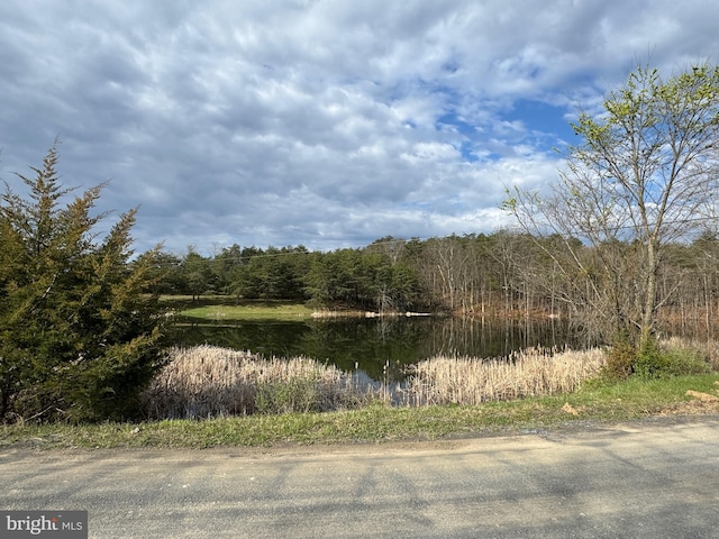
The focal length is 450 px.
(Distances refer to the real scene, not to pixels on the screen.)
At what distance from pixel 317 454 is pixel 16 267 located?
17.2ft

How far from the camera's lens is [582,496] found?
3.81 metres

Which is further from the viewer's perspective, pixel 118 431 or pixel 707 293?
pixel 707 293

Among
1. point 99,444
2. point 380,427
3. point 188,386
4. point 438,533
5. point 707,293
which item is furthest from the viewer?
point 707,293

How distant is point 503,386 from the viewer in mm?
13031

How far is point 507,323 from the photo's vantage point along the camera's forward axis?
52.7 m

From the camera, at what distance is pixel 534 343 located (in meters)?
32.1

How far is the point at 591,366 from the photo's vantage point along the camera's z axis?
49.0 feet

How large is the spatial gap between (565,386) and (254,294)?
208 ft

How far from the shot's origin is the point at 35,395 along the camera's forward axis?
660 centimetres

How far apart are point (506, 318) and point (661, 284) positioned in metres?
48.8

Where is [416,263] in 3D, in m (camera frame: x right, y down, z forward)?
(9.85, -1.07, 77.69)

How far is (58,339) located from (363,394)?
805 cm

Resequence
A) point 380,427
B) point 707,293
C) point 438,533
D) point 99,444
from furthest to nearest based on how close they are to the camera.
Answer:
point 707,293 > point 380,427 > point 99,444 > point 438,533

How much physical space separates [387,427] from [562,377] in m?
9.70

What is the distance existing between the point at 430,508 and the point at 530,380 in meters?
11.2

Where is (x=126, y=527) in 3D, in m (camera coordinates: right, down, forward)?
(-1.65, 1.83, 3.17)

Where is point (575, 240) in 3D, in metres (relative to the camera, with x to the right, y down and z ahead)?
(6.17, -0.82, 12.76)

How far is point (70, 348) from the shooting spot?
654 centimetres

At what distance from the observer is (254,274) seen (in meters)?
69.9

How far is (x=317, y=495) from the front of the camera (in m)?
3.74

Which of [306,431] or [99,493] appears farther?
[306,431]
